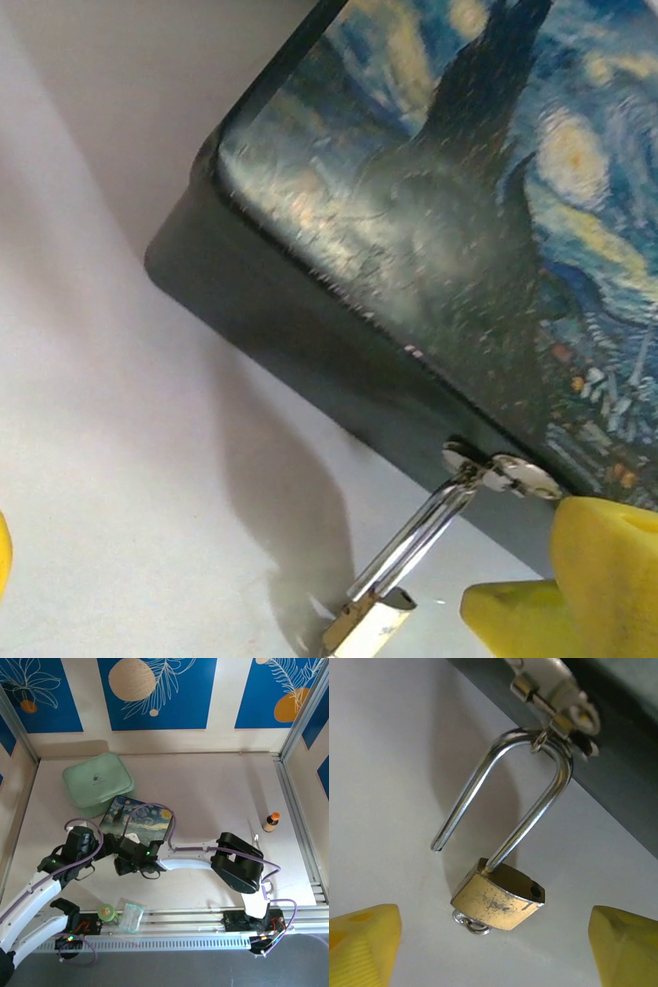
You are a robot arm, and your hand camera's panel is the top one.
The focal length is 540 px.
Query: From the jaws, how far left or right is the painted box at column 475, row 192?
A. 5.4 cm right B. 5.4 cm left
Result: A
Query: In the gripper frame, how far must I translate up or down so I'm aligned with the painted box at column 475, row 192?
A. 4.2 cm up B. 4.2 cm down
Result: A
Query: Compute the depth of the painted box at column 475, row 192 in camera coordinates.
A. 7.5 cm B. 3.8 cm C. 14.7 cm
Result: C
